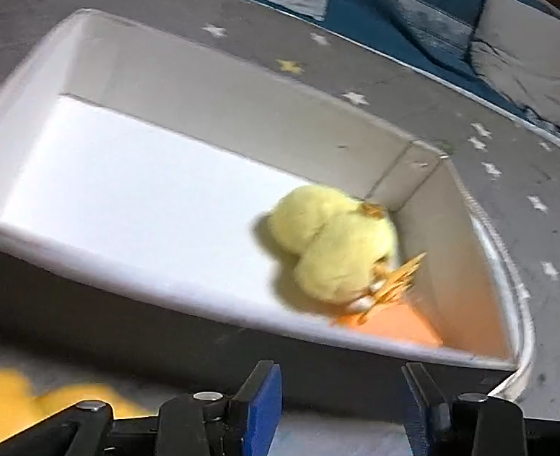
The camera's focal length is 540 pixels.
Depth reading at the orange comb-like clip in metres? 0.299 meters
Estimate the true distance between the spot at (402, 235) and the white box near (0, 142). Give it in metres. 0.289 meters
Can you see a yellow plush duck? Write 1 for yes and 0 for no. 1
What is the range offset of the spot at (388, 22) behind the spot at (485, 149) in metres? 1.193 meters
Quick one: the spot at (199, 177) nearer the lens than the spot at (35, 414)? Write 1 for yes and 0 for no. 0
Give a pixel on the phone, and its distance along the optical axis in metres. This image doesn't seem to have a phone in it.
